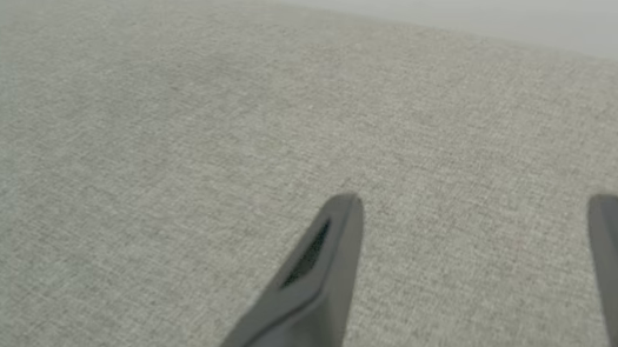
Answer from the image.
[request] What's farther from the viewpoint: the spot at (327, 124) or the spot at (4, 289)?
[reply] The spot at (327, 124)
[request] I'm wondering how far the spot at (418, 77) is from the spot at (97, 335).
[reply] 6.8 inches
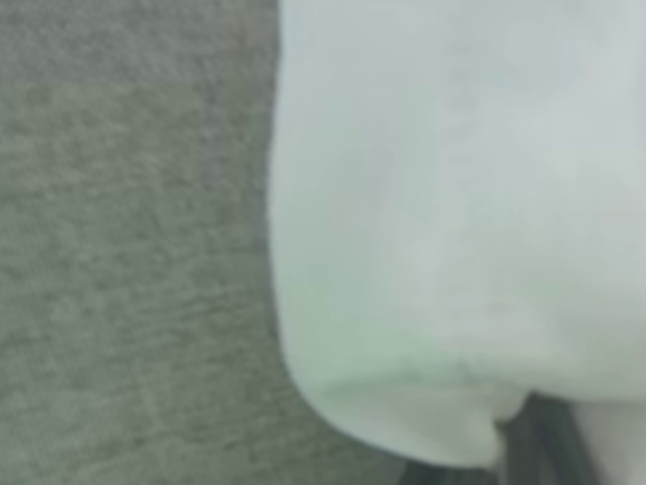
[request] I'm wondering how far the spot at (5, 25) is from the spot at (47, 190).
[reply] 0.7 inches
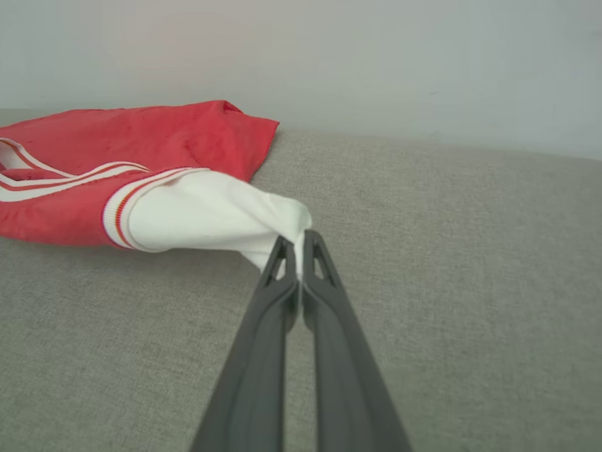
[request] I'm wondering how far the spot at (263, 116) is from the spot at (387, 24).
[reply] 9.0 inches
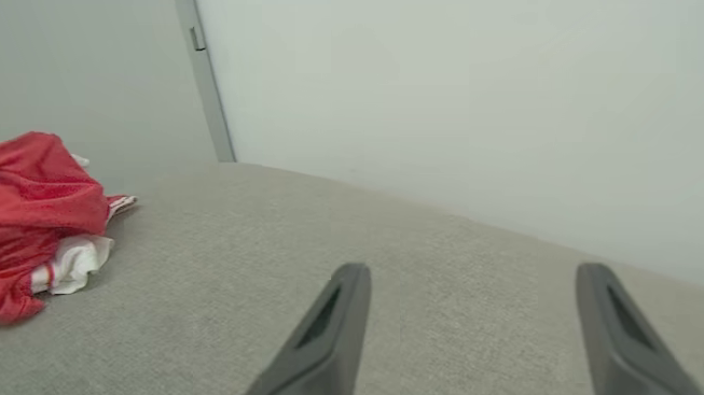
[request] I'm wondering how far the spot at (666, 158) is from the spot at (242, 333).
[reply] 16.5 inches
